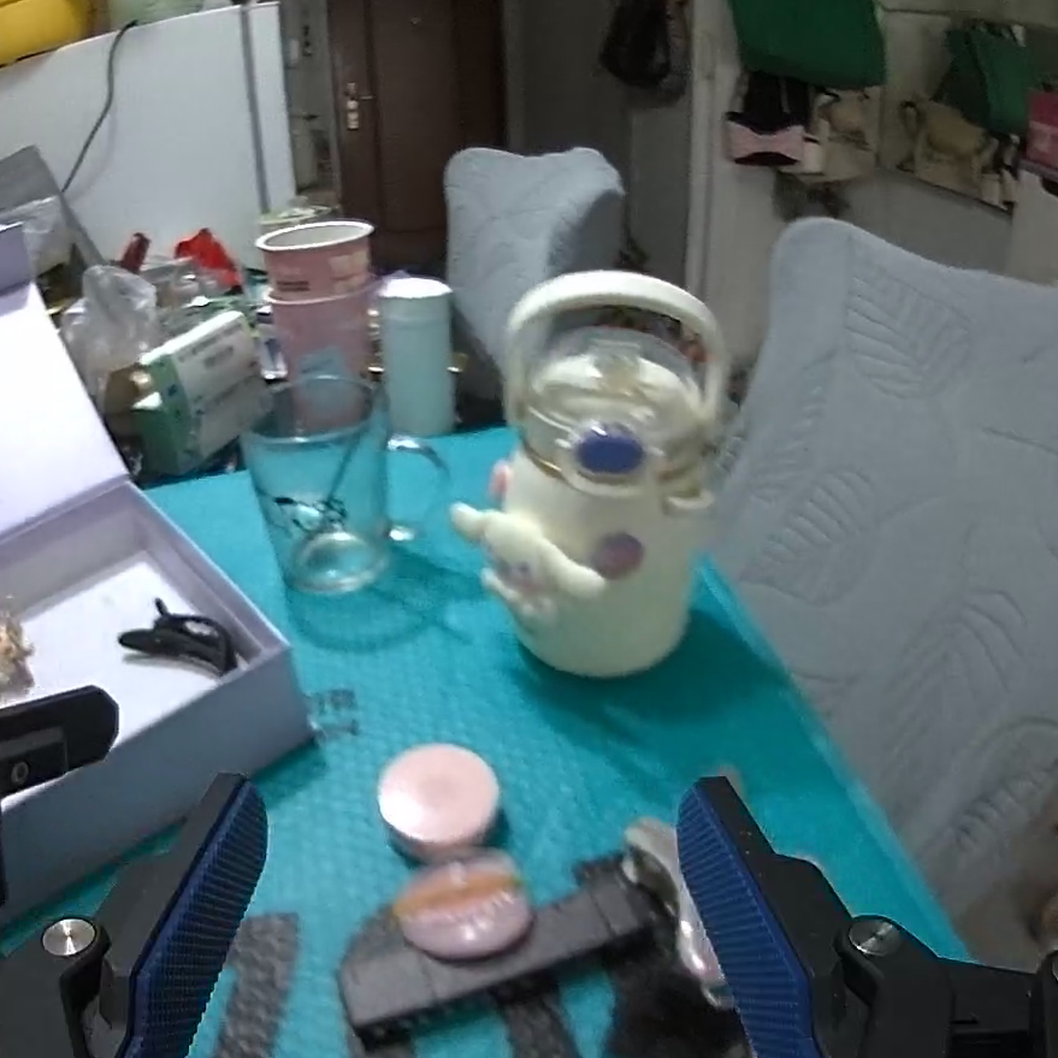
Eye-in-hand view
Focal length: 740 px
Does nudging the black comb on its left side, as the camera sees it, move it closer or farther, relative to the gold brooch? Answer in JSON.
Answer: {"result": "farther"}
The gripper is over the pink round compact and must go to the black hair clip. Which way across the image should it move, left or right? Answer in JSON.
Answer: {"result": "left"}
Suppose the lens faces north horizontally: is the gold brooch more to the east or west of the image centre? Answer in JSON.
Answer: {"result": "west"}
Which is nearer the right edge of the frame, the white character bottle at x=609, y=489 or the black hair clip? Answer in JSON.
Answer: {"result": "the white character bottle"}
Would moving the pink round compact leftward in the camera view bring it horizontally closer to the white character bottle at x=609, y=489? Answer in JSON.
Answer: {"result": "no"}
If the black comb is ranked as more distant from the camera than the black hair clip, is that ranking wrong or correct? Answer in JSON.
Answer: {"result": "wrong"}
